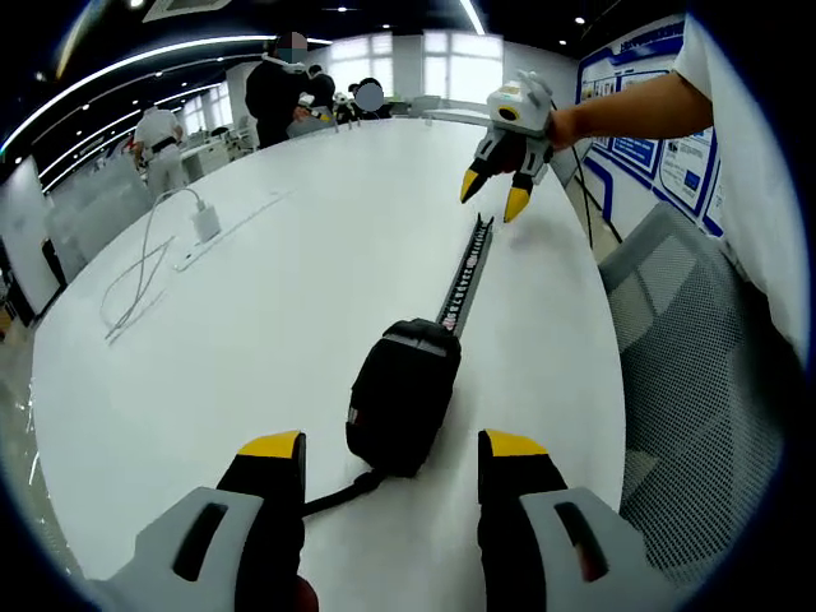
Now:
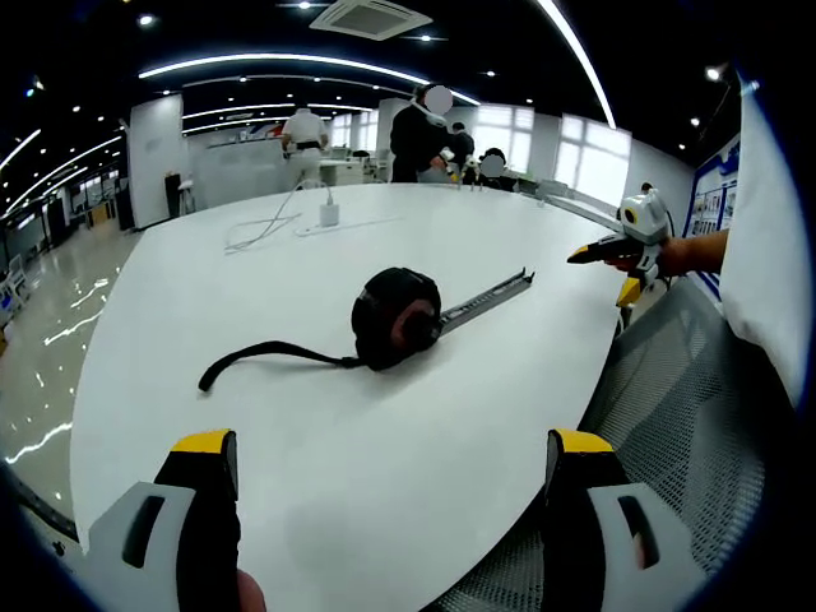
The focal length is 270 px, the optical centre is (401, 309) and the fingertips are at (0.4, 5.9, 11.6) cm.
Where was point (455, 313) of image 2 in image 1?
[448, 321]
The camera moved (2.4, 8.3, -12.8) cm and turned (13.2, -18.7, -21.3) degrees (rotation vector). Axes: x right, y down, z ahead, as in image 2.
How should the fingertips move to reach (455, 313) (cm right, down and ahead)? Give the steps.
Same point in image 1: (448, 321)
Lens distortion: small
Without the rotation = (448, 321) rotated by (-13.2, 18.7, 21.3) degrees = (529, 427)
Shift in y = 427 - 313 = 114 px
Pixels from centre = 427 - 309 = 118 px
Depth = (focal length * move down - pixels from centre * move ahead) / shift = (270 * 8.3 - 118 * (-12.8)) / 114 = (2241 - (-1510.4)) / 114 = 3751.4 / 114 = 32.9 cm
Right of the camera: about 6.8 cm
Down from the camera: about 0.5 cm
From the fingertips = (right, down, depth) - fingertips = (6.8, 0.5, 32.9) - (0.4, 5.9, 11.6) = (6.4, -5.4, 21.3) cm
Between the fingers? no
